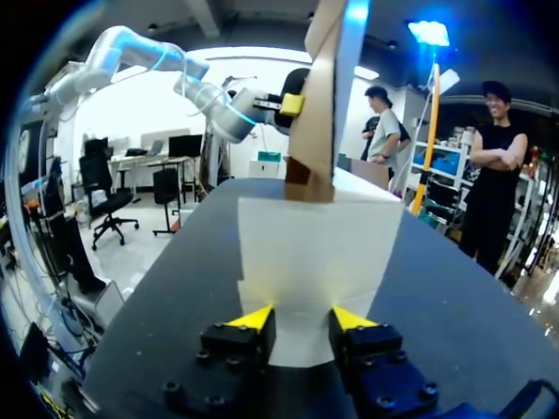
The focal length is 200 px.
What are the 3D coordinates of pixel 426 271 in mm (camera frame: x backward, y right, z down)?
(-267, 260, 104)

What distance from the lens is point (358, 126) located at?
123.68 inches

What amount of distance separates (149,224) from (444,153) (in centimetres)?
416.3

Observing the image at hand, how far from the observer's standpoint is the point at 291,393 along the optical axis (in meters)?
0.10

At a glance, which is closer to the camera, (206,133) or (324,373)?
(324,373)

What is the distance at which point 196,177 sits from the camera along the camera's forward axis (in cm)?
212.3

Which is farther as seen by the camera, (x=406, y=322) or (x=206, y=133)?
(x=206, y=133)

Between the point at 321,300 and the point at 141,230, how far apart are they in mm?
2337

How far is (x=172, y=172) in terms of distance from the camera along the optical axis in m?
2.30

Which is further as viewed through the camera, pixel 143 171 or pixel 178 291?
pixel 143 171

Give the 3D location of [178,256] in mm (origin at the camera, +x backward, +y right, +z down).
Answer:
(-255, -150, 63)

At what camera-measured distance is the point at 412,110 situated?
2729 millimetres

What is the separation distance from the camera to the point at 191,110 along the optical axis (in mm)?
2815

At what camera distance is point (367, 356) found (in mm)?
61

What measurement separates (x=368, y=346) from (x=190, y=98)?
2.415 ft

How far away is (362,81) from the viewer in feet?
9.33

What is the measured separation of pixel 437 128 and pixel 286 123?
385.5cm
